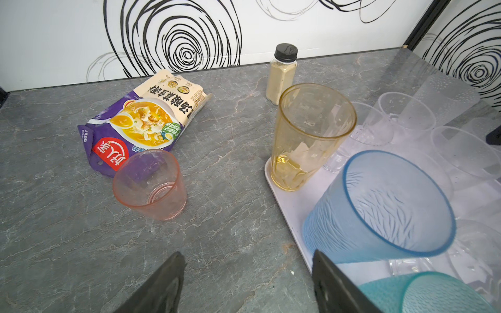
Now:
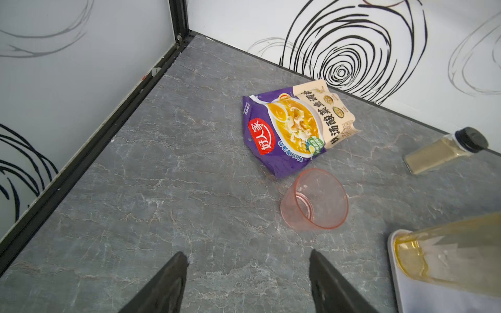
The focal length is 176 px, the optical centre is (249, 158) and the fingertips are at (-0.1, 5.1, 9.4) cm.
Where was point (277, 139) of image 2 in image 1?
[130, 147]
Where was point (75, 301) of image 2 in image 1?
out of view
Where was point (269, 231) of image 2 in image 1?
[142, 238]
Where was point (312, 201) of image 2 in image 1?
[185, 182]
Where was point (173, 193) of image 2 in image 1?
[6, 274]
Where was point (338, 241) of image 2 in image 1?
[220, 202]
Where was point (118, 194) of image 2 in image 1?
out of view
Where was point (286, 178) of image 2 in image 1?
[150, 177]
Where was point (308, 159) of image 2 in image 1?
[169, 146]
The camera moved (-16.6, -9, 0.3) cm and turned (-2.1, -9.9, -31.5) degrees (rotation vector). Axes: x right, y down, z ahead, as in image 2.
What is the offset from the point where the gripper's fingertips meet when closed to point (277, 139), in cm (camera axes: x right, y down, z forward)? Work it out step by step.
Same point in image 1: (130, 147)
Lens distortion: small
Without the rotation = (130, 147) rotated by (2.1, 9.9, 31.5) degrees = (190, 94)
Disparity in x = 190 - 277 = -87 px
Pixels from centre = 190 - 249 = -59 px
Depth = (focal length * move right - pixels from centre * move ahead) / disparity = (176 * (-16.6) - (-59) * 0.3) / (-87) = (-2921.6 - (-17.7)) / (-87) = -2903.9 / (-87) = 33.4 cm
Right of the camera: about 5.4 cm
Down from the camera: about -3.4 cm
From the fingertips = (right, down, depth) - fingertips = (5.4, -3.4, 33.4) - (-0.1, 5.1, 9.4) = (5.5, -8.5, 24.0) cm
If I closed now, would that point be between the fingertips? no
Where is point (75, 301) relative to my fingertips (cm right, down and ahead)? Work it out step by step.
Same point in image 1: out of view, so can't triangulate
Estimated depth: about 19.4 cm
Right of the camera: about -19.3 cm
Down from the camera: about 14.8 cm
From the fingertips = (right, down, depth) - fingertips = (-19.3, 14.8, 19.4) - (-0.1, 5.1, 9.4) = (-19.2, 9.7, 10.0) cm
If I closed now, would that point be between the fingertips? no
